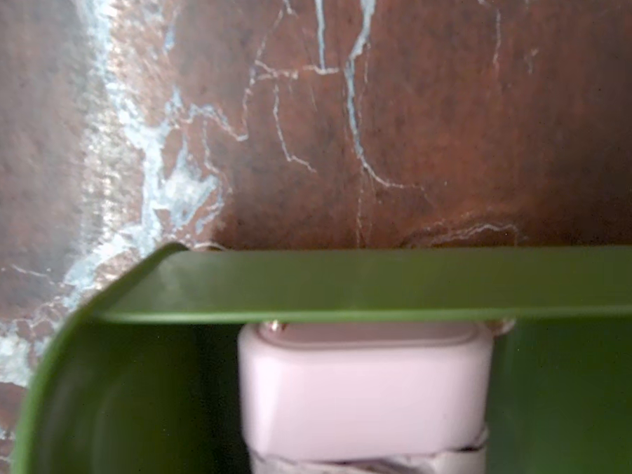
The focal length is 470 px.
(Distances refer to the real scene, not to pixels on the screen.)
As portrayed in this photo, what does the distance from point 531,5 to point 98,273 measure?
0.120 m

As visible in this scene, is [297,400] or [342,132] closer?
[297,400]

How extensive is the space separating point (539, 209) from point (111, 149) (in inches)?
4.11

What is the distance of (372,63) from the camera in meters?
0.111

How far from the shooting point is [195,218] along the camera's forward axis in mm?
123

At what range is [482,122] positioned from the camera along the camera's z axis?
112mm

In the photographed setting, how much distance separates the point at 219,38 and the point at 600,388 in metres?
0.126

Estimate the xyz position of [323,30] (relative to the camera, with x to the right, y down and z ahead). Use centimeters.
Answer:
(0.3, -4.2, 11.0)

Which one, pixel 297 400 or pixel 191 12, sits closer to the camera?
pixel 297 400

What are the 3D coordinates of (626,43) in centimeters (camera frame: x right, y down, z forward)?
(7.3, -4.2, 10.5)

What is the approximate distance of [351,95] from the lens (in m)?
0.113

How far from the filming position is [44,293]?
130mm

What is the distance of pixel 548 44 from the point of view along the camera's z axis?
107 mm

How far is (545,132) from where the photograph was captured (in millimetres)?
111

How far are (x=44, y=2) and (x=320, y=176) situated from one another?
6.5 centimetres

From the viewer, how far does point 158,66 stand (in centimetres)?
11.4

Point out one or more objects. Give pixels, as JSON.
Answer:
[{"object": "pulled-out green drawer", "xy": [457, 285]}]

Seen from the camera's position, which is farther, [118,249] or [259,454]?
[118,249]
